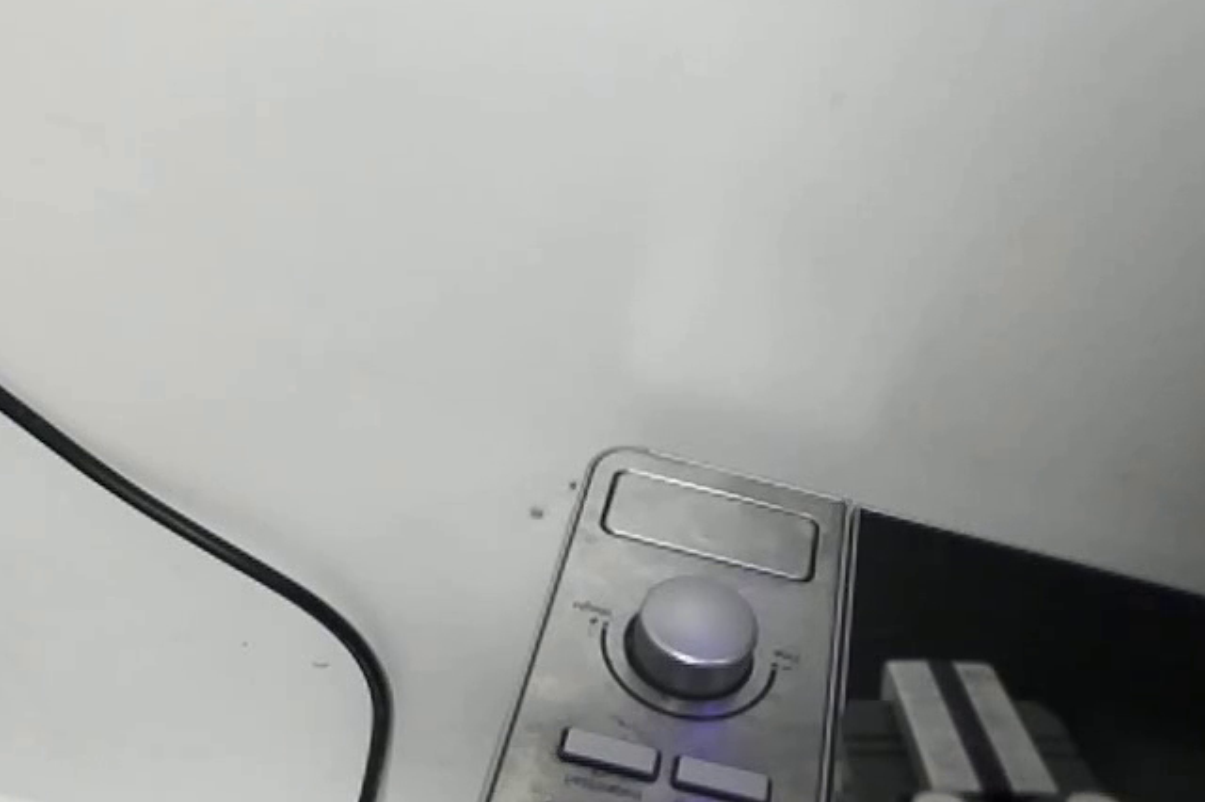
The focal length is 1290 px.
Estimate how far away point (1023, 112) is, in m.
0.305
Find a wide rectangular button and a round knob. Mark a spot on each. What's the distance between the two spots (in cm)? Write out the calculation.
Wide rectangular button: at (703, 776), depth ≈ 29.9 cm
Round knob: at (686, 639), depth ≈ 31.5 cm
Gap across the image ≈ 3.2 cm
Depth gap = 31.5 − 29.9 = 1.6 cm
Straight-line distance = √(gap across the image² + depth gap²) = √(3.2² + 1.6²) = 3.6 cm
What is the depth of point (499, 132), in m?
0.327
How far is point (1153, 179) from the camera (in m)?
0.313
